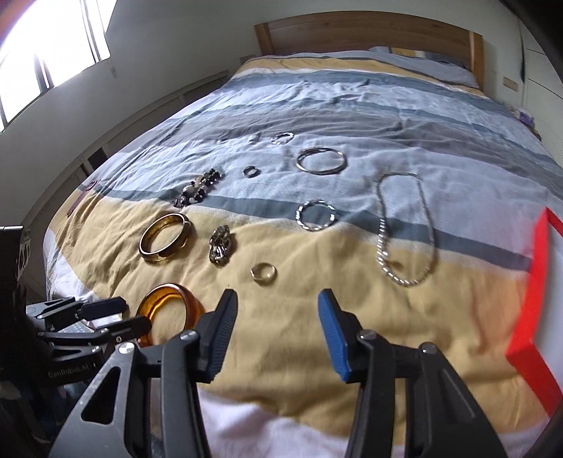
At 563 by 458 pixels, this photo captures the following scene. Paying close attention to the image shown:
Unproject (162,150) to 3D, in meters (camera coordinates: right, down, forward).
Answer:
(-0.304, -0.225, 0.473)

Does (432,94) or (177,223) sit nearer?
(177,223)

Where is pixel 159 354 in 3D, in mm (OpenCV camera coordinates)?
(-46, 45, 65)

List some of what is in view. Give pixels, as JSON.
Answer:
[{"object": "red box", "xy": [528, 299]}, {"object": "small ring", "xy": [263, 273]}]

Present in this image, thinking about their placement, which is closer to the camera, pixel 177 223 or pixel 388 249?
pixel 388 249

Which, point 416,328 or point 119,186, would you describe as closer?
point 416,328

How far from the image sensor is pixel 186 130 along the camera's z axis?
539mm

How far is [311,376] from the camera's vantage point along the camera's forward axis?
118 millimetres

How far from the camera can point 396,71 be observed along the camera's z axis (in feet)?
2.650

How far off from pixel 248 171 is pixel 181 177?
0.417 feet

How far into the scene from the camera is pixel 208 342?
73mm

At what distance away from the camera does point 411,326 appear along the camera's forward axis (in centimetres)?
12.7

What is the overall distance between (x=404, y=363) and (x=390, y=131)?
1.289 ft

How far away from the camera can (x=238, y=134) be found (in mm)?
421

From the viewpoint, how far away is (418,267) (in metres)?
0.157

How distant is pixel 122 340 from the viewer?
124mm

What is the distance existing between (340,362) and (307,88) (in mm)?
806

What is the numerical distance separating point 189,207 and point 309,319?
22.2 cm
